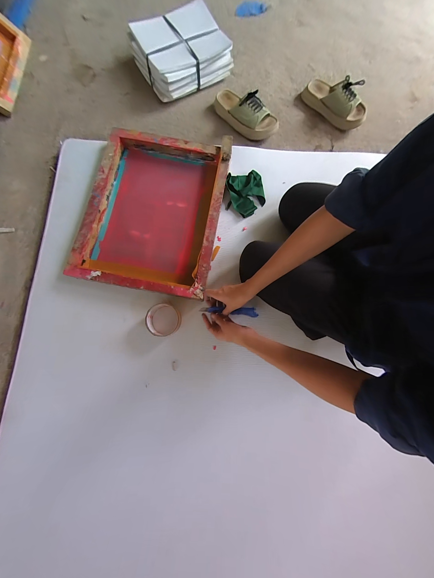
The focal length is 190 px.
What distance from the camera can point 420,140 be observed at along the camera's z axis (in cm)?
72.4

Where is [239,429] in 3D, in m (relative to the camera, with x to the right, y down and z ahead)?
(0.117, 0.733, 1.002)

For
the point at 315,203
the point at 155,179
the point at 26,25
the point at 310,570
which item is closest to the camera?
the point at 315,203

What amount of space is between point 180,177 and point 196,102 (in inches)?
14.53

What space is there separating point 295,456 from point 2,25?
2.039 m

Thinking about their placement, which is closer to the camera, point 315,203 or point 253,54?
point 315,203

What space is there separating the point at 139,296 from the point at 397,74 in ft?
4.328

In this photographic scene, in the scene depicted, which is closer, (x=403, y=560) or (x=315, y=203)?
(x=315, y=203)

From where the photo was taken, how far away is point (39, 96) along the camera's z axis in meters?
0.680

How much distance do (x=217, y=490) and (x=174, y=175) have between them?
124.1 centimetres

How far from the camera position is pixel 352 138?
68.8 centimetres

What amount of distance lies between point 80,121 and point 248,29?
78.5 cm

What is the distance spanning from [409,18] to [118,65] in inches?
50.61

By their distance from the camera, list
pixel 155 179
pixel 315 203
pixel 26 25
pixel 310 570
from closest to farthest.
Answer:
pixel 315 203 < pixel 155 179 < pixel 310 570 < pixel 26 25

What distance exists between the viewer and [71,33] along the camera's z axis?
0.755m

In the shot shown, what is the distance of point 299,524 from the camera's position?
743 mm

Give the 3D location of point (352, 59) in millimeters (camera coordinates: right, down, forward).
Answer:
(558, -941, 790)

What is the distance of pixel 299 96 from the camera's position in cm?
72.4

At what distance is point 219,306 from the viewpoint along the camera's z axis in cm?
48.2

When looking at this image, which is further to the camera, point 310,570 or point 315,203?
point 310,570

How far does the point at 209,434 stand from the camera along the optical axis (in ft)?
3.017

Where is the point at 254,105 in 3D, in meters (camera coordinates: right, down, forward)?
(0.121, -0.595, 0.623)

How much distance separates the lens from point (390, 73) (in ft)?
2.540
